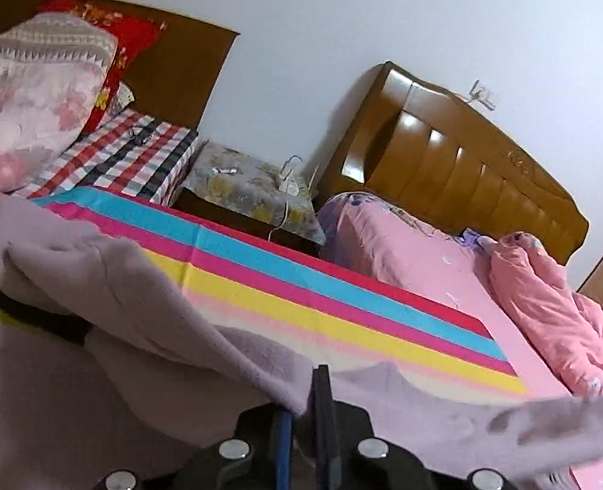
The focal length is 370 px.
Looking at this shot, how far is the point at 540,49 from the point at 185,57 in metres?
1.750

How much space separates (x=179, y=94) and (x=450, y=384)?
1.433 metres

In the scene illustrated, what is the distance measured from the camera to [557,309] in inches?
41.50

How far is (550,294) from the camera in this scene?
108.9cm

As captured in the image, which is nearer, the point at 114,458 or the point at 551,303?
the point at 114,458

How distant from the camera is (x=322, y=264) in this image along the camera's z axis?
1.944 ft

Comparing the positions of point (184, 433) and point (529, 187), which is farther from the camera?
point (529, 187)

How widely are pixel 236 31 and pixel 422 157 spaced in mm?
958

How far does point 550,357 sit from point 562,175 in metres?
1.442

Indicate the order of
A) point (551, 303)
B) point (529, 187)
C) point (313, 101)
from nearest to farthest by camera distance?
1. point (551, 303)
2. point (313, 101)
3. point (529, 187)

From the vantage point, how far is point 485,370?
54.3 centimetres

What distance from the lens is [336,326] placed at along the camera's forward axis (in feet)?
1.518

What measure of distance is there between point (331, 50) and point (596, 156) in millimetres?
1854

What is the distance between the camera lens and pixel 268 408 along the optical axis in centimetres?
9.5

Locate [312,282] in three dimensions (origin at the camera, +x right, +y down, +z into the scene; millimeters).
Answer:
(16, 53, 531)

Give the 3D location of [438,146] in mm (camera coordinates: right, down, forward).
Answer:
(606, -454, 1540)

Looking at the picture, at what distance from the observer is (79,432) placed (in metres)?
0.196

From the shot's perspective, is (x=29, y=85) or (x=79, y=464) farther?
(x=29, y=85)

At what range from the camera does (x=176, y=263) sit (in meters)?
0.420

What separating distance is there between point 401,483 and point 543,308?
4.294ft

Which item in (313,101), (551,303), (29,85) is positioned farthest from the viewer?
(313,101)

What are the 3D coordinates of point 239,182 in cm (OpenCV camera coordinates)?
(-21.7, -22.3, 127.8)

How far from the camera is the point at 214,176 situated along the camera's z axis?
1.232 m
